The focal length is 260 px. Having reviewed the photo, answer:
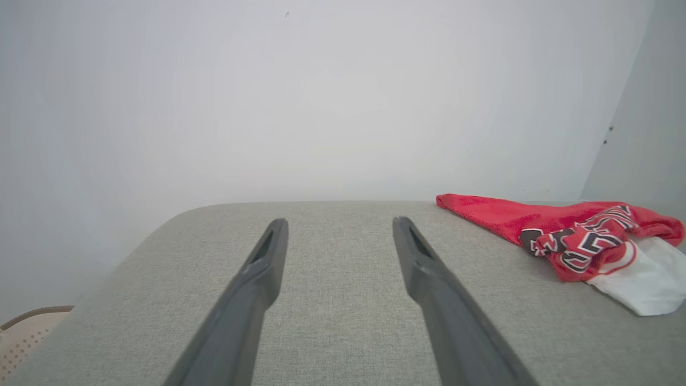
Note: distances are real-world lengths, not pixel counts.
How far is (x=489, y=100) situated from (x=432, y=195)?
0.259 meters

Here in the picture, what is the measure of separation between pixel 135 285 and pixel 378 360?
1.029 feet

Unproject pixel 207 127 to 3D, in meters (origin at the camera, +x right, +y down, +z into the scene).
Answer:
(-0.302, -0.130, 0.596)

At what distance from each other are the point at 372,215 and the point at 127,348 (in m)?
0.349

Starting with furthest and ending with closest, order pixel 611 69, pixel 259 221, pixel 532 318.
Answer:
1. pixel 611 69
2. pixel 259 221
3. pixel 532 318

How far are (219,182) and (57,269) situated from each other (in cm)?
55.4

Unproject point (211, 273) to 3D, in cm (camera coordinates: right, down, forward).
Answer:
(-16.6, 11.3, 33.9)

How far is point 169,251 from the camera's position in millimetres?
392

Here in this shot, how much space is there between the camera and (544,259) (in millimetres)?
333

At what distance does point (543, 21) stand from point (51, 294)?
1411mm

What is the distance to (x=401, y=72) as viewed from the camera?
1.884 feet

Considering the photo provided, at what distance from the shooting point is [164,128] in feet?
1.932

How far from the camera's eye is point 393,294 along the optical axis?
0.950 feet

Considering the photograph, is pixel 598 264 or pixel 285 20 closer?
pixel 598 264

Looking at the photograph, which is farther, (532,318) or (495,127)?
(495,127)

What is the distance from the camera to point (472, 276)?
308 millimetres

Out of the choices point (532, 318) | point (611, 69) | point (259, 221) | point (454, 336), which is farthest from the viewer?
point (611, 69)

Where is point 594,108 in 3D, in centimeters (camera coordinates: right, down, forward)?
(62.5, -19.1, 62.4)

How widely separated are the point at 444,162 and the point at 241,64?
1.689 feet

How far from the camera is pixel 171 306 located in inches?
11.60

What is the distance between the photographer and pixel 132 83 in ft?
1.790

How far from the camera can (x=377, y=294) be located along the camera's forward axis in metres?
0.292

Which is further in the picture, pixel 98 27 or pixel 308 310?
pixel 98 27
